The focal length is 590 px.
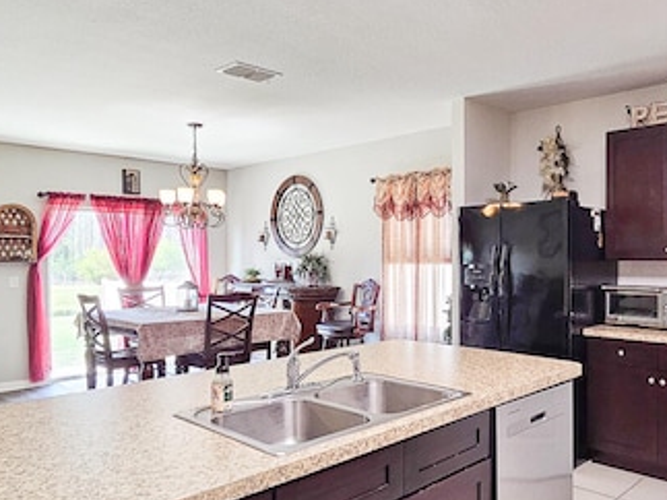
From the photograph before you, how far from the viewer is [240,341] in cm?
503

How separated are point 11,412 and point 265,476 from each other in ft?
3.45

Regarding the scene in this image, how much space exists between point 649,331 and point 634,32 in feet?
5.84

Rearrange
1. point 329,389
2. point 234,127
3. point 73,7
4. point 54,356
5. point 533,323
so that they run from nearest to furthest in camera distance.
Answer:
point 329,389 → point 73,7 → point 533,323 → point 234,127 → point 54,356

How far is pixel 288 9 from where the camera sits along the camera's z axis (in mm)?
3173

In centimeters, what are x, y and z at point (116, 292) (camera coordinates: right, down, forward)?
(-248, 55, 722)

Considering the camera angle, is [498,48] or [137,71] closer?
[498,48]

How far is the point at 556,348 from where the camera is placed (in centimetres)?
371

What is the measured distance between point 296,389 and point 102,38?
258 cm

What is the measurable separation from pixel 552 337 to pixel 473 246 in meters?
0.93

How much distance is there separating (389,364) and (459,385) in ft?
1.53

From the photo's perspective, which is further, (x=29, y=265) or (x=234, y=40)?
(x=29, y=265)

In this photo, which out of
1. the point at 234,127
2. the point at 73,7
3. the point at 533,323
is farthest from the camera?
the point at 234,127

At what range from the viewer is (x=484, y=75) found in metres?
4.07

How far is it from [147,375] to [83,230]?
8.73 ft

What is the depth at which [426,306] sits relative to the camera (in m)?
5.93

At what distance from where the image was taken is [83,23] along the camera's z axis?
3.45 m

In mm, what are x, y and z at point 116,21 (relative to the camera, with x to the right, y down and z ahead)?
(-1102, -1160, 3411)

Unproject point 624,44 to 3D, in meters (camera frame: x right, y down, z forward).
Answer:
(1.70, -1.17, 3.41)

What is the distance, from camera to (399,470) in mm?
1629

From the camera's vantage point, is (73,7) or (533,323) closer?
(73,7)

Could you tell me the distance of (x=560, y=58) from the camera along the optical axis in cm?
367

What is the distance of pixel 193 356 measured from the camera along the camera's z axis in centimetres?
553
